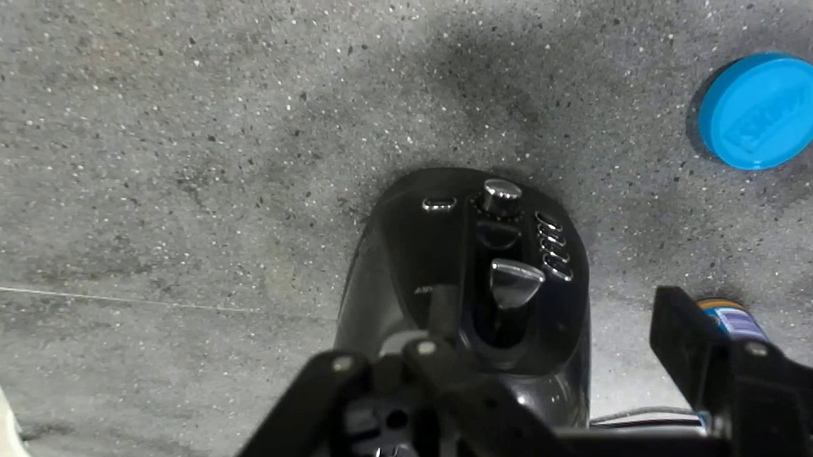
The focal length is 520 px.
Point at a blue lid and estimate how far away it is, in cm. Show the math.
Position in the image: (762, 109)
Edges: (763, 53), (763, 169)
Size in the image = 169 - 53 = 116 px
Actual size ≈ 7.4 cm
Depth = focal length * actual size / size in the image = 520 * 7.4 / 116 = 33.2 cm
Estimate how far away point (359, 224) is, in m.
0.382
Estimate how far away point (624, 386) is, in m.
0.484
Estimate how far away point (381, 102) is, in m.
0.336
